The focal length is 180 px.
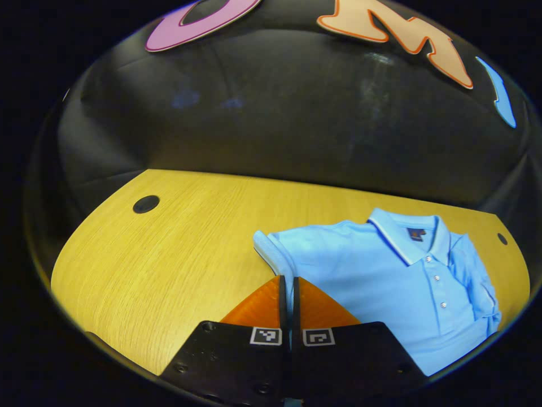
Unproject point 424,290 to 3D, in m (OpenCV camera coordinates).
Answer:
(0.174, 0.117, 0.127)

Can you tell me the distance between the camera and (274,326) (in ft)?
0.237

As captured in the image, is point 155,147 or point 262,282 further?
point 155,147

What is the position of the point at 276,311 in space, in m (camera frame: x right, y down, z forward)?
(0.001, 0.071, 0.087)

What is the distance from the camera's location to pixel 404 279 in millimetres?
150

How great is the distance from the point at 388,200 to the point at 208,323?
0.339 m

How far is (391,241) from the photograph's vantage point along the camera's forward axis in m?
0.196

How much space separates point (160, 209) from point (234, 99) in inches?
8.83

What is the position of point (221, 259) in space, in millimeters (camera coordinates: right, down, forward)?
(-54, 66, 177)

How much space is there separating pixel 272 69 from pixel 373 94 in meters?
0.158

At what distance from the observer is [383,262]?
17.7cm

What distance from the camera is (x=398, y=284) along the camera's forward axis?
146 millimetres

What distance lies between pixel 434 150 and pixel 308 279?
0.336 metres

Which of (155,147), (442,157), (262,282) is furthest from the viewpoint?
(155,147)

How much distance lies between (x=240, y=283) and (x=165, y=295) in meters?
0.079

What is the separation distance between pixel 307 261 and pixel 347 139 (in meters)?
0.219

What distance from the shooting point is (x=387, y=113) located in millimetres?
208

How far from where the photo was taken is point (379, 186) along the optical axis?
30.0 centimetres

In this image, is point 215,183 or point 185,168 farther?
point 185,168

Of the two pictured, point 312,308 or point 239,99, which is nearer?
point 312,308

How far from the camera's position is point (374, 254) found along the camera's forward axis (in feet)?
0.616

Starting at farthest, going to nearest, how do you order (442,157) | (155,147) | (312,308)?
(155,147)
(442,157)
(312,308)

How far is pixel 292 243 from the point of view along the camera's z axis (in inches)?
7.79
